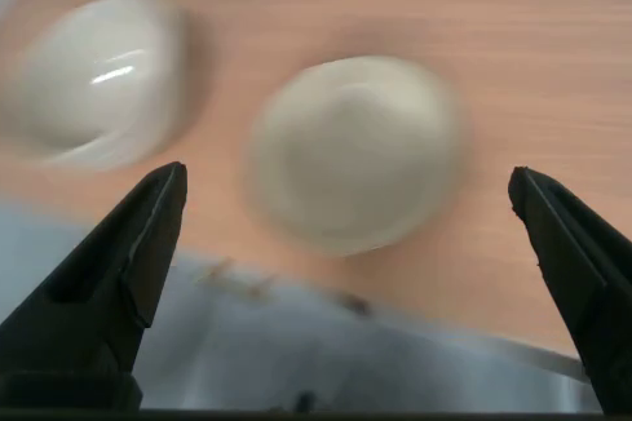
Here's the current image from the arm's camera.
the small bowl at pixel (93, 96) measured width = 147 millimeters.
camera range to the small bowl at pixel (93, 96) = 386 millimeters.
